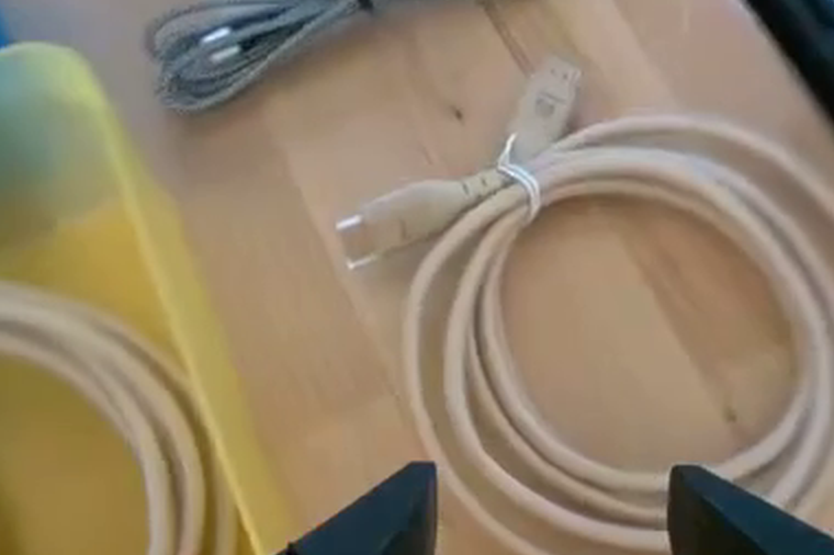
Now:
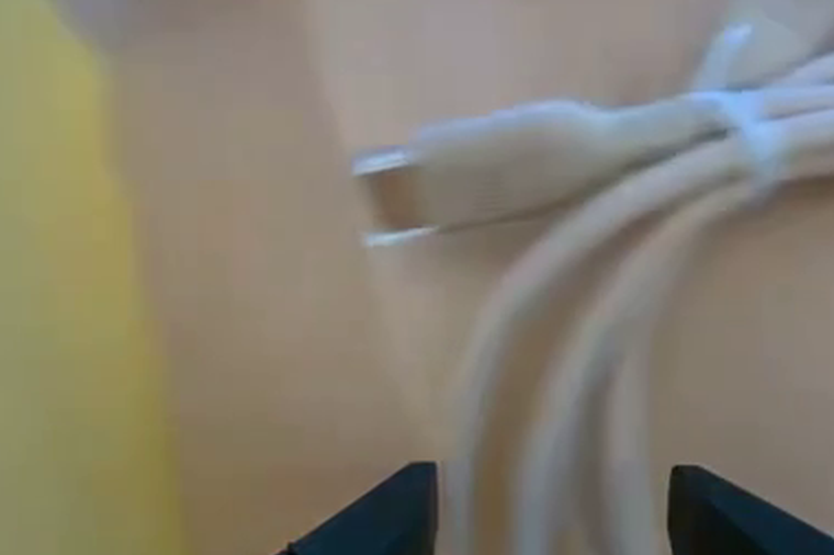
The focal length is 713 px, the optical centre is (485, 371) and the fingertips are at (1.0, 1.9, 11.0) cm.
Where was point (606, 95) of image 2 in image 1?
[451, 174]
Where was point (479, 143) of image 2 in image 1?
[391, 207]
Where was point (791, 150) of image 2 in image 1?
[549, 185]
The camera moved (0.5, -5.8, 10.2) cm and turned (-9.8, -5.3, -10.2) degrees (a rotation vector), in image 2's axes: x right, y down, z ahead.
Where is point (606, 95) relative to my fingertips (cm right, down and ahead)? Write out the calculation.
Match in image 1: (451, 174)
Lens distortion: small
Corrected for the turn = (451, 174) rotated by (9.8, 5.3, 10.2) degrees = (566, 38)
Parallax in y = 38 - 95 = -57 px
Pixels from centre = 38 - 371 = -333 px
Depth = (focal length * move down - pixels from centre * move ahead) / parallax = (713 * (-5.8) - (-333) * 10.2) / (-57) = (-4135.4 - (-3396.6)) / (-57) = -738.8 / (-57) = 13.0 cm
Right of the camera = (x - centre x) * depth / focal length = (606 - 485) * 13.0 / 713 = 2.2 cm
Down from the camera = (y - centre y) * depth / focal length = (95 - 371) * 13.0 / 713 = -5.0 cm
From the fingertips = (right, down, depth) - fingertips = (2.2, -5.0, 13.0) - (1.0, 1.9, 11.0) = (1.2, -6.9, 2.0) cm
Is that point where the fingertips would close? no
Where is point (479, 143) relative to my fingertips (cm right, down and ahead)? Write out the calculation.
Match in image 1: (391, 207)
Lens distortion: small
Corrected for the turn = (391, 207) rotated by (9.8, 5.3, 10.2) degrees = (497, 65)
Parallax in y = 65 - 143 = -78 px
Pixels from centre = 65 - 371 = -306 px
Depth = (focal length * move down - pixels from centre * move ahead) / parallax = (713 * (-5.8) - (-306) * 10.2) / (-78) = (-4135.4 - (-3121.2)) / (-78) = -1014.2 / (-78) = 13.0 cm
Right of the camera = (x - centre x) * depth / focal length = (479 - 485) * 13.0 / 713 = -0.1 cm
Down from the camera = (y - centre y) * depth / focal length = (143 - 371) * 13.0 / 713 = -4.2 cm
From the fingertips = (right, down, depth) - fingertips = (-0.1, -4.2, 13.0) - (1.0, 1.9, 11.0) = (-1.1, -6.1, 2.0) cm
Is that point where the fingertips would close? no
